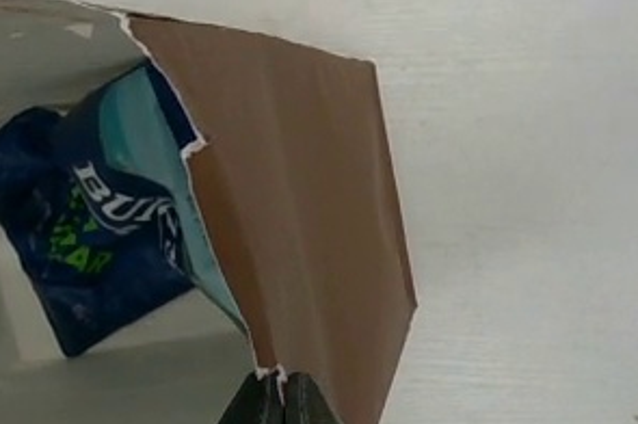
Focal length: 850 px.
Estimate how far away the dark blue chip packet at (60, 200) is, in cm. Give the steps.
Physical size ≈ 7.4 cm
Opposite edges: (13, 119), (132, 321)
Size in the image = sqrt((132 - 13)^2 + (321 - 119)^2) = 234 px
Depth = focal length * physical size / size in the image = 850 * 7.4 / 234 = 26.9 cm
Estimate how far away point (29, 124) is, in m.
0.27
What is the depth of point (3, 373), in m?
0.28
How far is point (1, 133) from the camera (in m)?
0.27
